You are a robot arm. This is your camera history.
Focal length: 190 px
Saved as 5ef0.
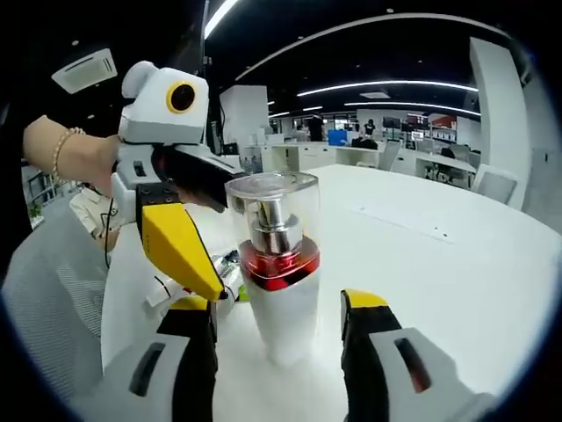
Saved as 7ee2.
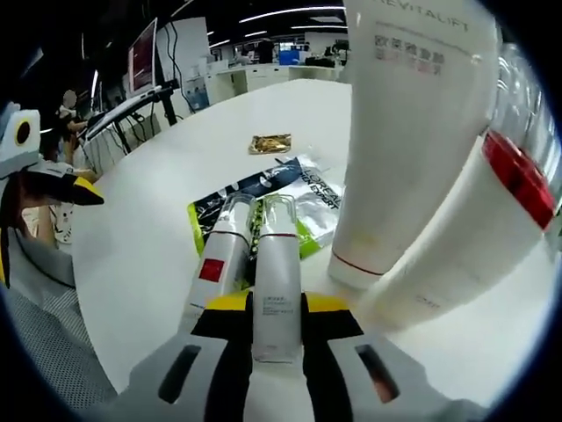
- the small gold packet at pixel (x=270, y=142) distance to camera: 0.284 m.
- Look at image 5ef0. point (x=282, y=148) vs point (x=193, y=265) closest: Point (x=193, y=265).
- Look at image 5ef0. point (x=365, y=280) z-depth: 0.227 m.
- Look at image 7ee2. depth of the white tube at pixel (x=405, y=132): 0.046 m.
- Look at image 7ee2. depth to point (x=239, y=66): 2.918 m.
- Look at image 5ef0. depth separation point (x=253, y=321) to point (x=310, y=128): 4.135 m.
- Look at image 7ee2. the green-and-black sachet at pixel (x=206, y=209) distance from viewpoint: 0.192 m.
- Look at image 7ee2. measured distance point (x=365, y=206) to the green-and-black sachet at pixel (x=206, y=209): 0.166 m.
